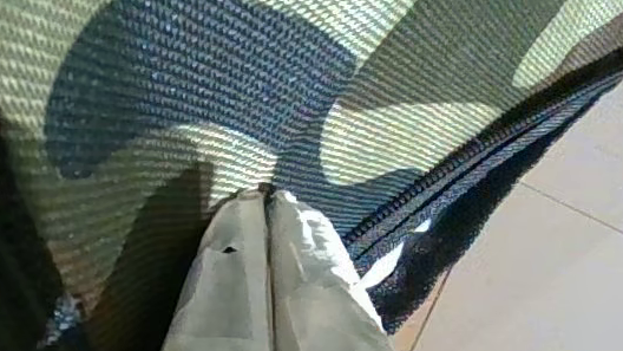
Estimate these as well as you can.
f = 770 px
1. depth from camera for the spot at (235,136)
13.1 cm
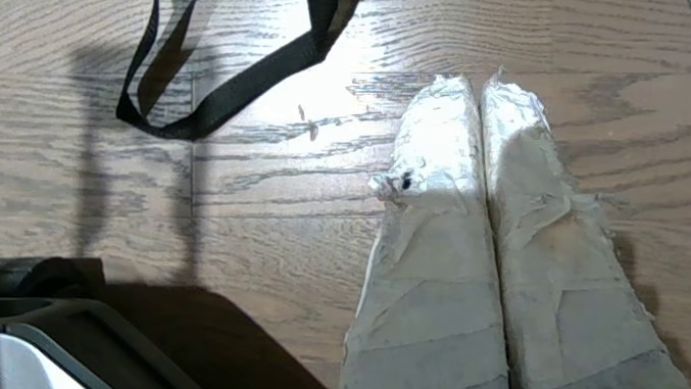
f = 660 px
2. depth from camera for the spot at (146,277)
63.3 cm
